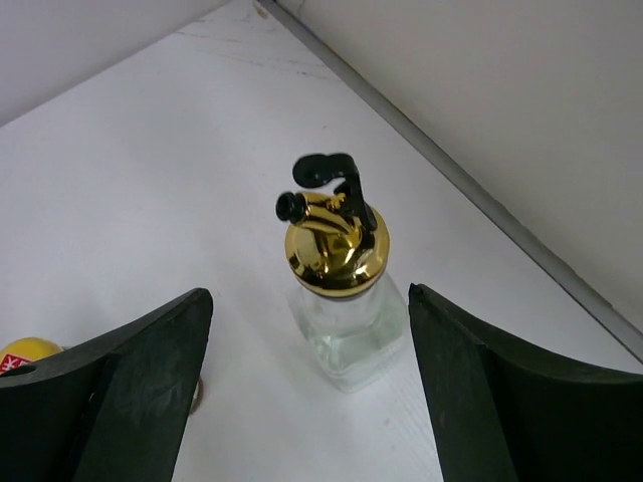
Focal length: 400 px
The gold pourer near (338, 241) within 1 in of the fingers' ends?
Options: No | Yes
No
